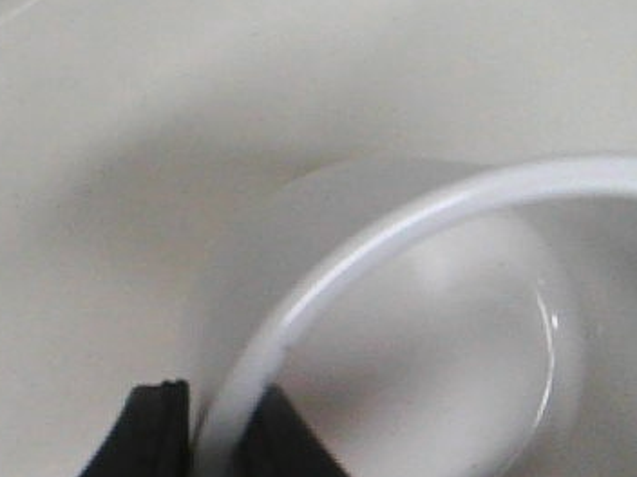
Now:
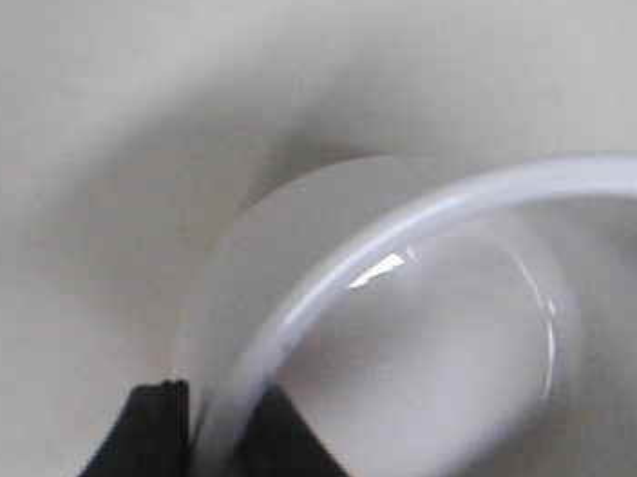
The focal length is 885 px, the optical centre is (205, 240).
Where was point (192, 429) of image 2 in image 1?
on the gripper
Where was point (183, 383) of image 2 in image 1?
on the gripper
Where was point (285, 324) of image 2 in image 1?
moved
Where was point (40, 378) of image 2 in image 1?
[122, 345]
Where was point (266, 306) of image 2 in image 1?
moved
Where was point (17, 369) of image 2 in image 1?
[103, 336]
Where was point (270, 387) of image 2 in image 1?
on the gripper
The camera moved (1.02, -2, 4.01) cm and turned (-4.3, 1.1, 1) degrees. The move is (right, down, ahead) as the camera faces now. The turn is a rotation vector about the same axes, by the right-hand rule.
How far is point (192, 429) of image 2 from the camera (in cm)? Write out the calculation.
In image 1: it moves with the camera, so can't triangulate
Depth by eye ≈ 10.9 cm
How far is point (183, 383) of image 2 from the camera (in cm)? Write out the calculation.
In image 1: it moves with the camera, so can't triangulate
Depth by eye ≈ 12.0 cm
